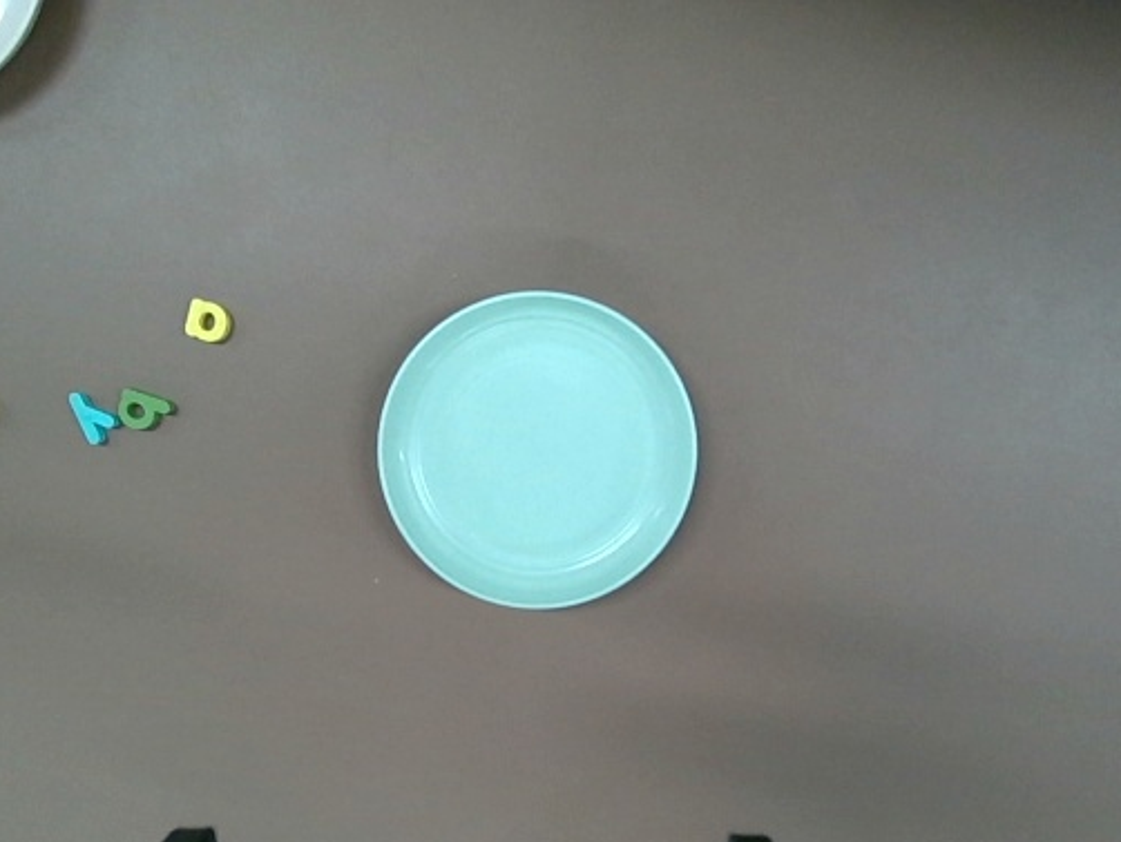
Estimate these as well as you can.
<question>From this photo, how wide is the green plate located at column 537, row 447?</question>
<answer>About 0.200 meters.</answer>
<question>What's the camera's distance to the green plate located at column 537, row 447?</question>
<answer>Depth: 0.558 meters.</answer>
